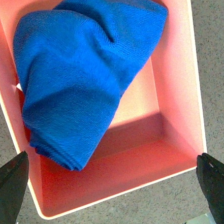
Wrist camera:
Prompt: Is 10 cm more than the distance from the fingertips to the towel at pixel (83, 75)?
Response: no

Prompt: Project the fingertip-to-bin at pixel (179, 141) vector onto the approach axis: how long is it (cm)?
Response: around 18.0 cm

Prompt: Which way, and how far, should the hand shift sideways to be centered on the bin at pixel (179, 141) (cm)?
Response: right: 12.9 cm

